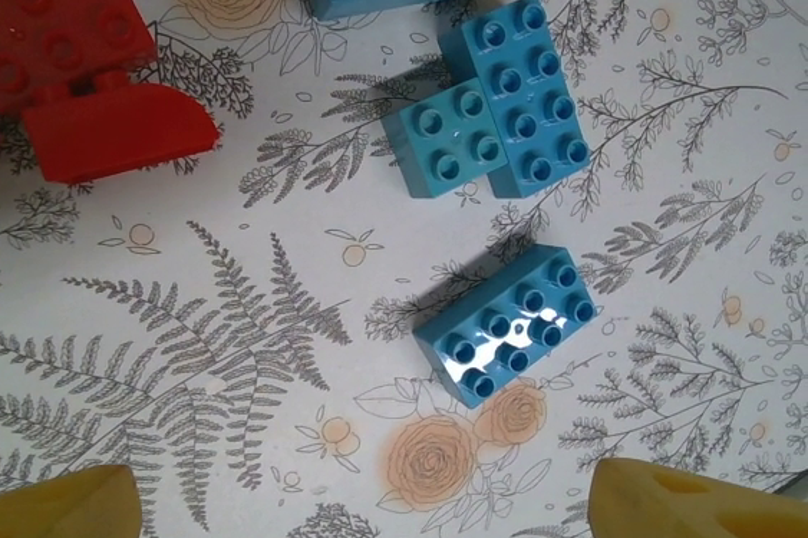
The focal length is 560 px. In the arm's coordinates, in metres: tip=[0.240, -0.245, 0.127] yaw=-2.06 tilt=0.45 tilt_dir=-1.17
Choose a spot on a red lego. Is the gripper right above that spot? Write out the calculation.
Red lego: at (48, 22)
Where the gripper would land: (270, 347)
Offset right in the picture ≈ -0.062 m
Offset up in the picture ≈ 0.101 m
Picture right, in the arm's axes = (cos(yaw), sin(yaw)) = (cos(-2.06), sin(-2.06)) = (-0.470, -0.883)
Picture up, in the arm's axes = (-sin(yaw), cos(yaw)) = (0.883, -0.470)
Move = offset right * picture right + offset up * picture up = -0.062 * (-0.470, -0.883) + 0.101 * (0.883, -0.470) = (0.118, 0.007) m
Goal = tip + move = (0.240, -0.245) + (0.118, 0.007) = (0.358, -0.238) m
Length of the move = sqrt(0.118^2 + 0.007^2) = 0.118 m
Lined up (within 0.02 m)? 0.118 >= 0.02, so no
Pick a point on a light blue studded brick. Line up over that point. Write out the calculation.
Light blue studded brick: at (487, 337)
Where the gripper would land: (270, 347)
Offset right in the picture ≈ 0.076 m
Offset up in the picture ≈ 0.002 m
Picture right, in the arm's axes = (cos(yaw), sin(yaw)) = (cos(-2.06), sin(-2.06)) = (-0.470, -0.883)
Picture up, in the arm's axes = (-sin(yaw), cos(yaw)) = (0.883, -0.470)
Move = offset right * picture right + offset up * picture up = 0.076 * (-0.470, -0.883) + 0.002 * (0.883, -0.470) = (-0.034, -0.068) m
Goal = tip + move = (0.240, -0.245) + (-0.034, -0.068) = (0.206, -0.313) m
Length of the move = sqrt((-0.034)^2 + (-0.068)^2) = 0.076 m
Lined up already (within 0.02 m)? 0.076 >= 0.02, so no
